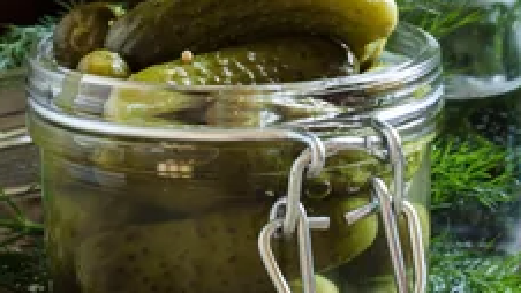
1. Estimate the actual length of the jar rim @ (383, 79). Report lengths in m. Reply in plain English.
0.105 metres end to end.
